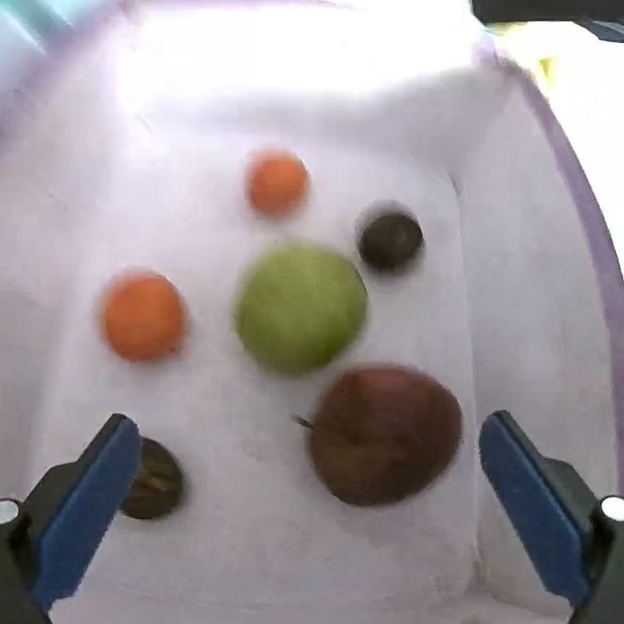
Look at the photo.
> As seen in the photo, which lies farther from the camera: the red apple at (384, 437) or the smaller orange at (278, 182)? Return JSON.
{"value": "smaller orange"}
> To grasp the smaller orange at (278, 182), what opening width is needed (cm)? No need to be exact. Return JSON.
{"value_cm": 4}
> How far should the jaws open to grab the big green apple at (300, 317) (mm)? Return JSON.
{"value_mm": 64}
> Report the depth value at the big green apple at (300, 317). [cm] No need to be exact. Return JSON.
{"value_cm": 19}
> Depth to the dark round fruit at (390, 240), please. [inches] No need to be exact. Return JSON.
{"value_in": 10}
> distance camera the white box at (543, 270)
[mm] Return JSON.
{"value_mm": 202}
